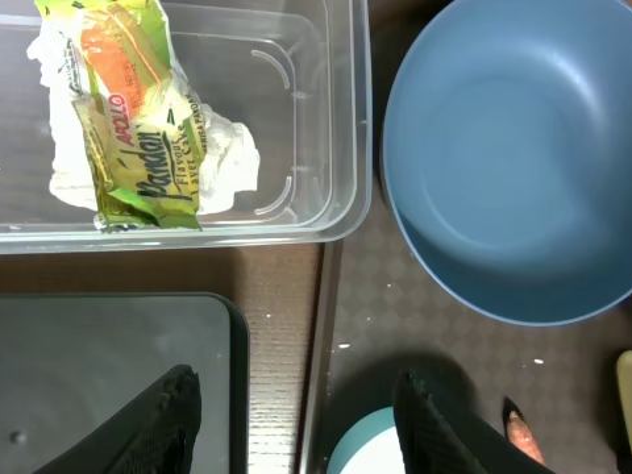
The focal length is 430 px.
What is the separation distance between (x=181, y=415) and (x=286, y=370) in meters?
0.205

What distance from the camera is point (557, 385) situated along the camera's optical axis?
0.317 meters

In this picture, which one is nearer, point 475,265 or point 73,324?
point 73,324

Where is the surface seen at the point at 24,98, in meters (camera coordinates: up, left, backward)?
(0.081, 0.171, -0.240)

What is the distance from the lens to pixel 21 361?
0.802 feet

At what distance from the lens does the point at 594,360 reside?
32.2cm

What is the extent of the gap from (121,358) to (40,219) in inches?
3.80

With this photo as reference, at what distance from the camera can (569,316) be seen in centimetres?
25.7

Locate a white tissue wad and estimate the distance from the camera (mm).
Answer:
(228, 158), 231 mm

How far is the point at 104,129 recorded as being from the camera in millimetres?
186

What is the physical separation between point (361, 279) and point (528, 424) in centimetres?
16.6

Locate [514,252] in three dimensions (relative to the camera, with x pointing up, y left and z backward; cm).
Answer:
(-1.1, -13.7, -30.3)

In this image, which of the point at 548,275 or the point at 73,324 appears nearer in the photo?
the point at 73,324

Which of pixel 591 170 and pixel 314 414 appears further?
pixel 591 170

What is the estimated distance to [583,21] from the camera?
0.272 metres

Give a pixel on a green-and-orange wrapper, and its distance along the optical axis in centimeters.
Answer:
(141, 120), 20.3 centimeters

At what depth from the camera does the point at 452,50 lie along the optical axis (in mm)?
275

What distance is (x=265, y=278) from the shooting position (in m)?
0.274

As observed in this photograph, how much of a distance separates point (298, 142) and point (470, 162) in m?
0.119
